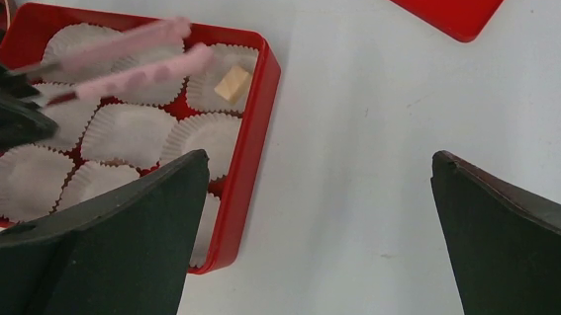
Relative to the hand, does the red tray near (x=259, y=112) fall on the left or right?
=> Left.
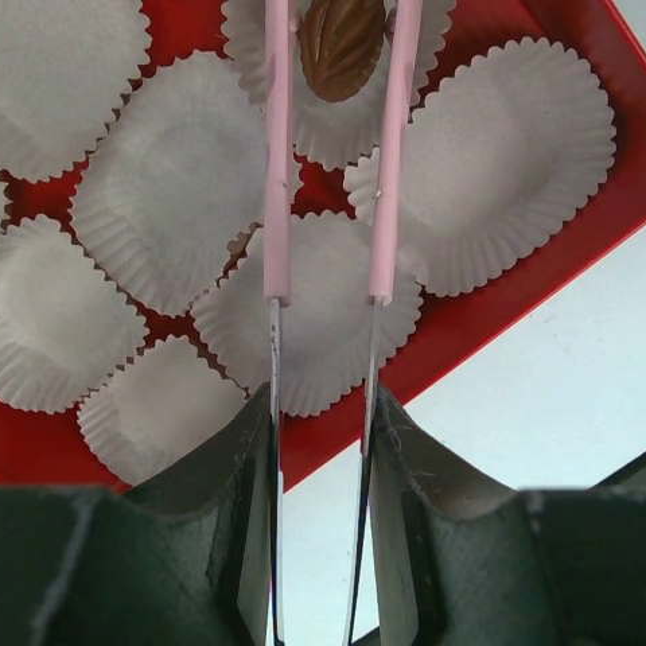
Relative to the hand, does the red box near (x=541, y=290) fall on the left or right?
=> Right.
